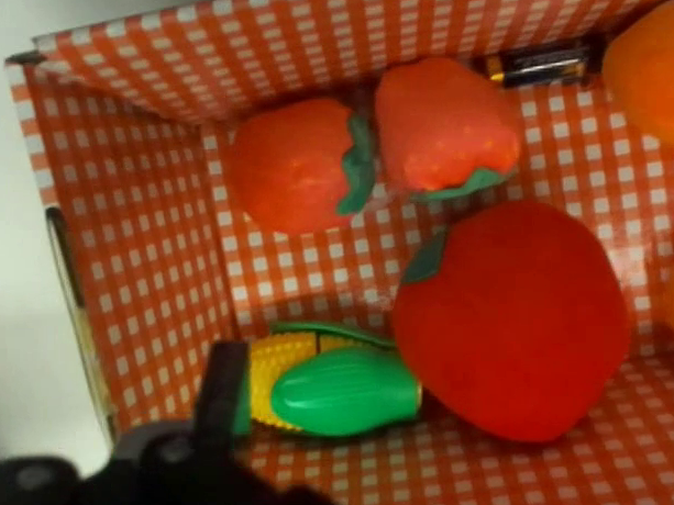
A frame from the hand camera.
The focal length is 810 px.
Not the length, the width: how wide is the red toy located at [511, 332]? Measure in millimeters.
76 millimetres
